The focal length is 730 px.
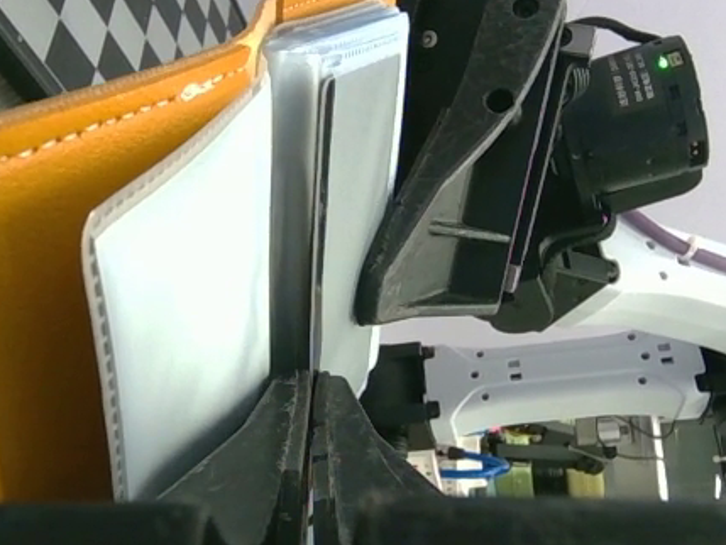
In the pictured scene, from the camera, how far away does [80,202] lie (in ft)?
0.273

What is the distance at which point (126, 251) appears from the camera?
0.081 m

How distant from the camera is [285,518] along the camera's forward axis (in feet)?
0.240

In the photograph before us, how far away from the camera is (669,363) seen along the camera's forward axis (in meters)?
0.526

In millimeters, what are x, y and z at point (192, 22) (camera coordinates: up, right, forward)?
(191, -132, 557)

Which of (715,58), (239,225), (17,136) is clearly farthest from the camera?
(715,58)

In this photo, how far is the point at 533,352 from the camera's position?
21.56 inches

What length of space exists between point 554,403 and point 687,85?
0.289 m

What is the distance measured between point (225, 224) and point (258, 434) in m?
0.032

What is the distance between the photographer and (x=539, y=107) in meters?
0.229

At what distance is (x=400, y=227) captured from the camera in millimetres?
181

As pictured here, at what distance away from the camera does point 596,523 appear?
3.4cm

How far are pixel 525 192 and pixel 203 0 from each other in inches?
17.07

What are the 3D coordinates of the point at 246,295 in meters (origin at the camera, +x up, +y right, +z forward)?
(-0.004, -0.020, 0.123)

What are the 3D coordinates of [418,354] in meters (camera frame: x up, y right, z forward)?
(-0.064, 0.042, 0.567)

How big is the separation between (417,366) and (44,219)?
49.5 cm

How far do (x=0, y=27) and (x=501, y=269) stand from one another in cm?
25.4

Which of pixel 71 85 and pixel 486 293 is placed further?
pixel 71 85

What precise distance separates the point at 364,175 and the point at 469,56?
91mm

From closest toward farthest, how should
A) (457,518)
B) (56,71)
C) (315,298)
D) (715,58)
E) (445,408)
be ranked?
(457,518) < (315,298) < (56,71) < (445,408) < (715,58)

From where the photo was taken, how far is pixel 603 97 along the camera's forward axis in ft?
0.985

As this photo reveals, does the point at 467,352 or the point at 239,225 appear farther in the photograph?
the point at 467,352
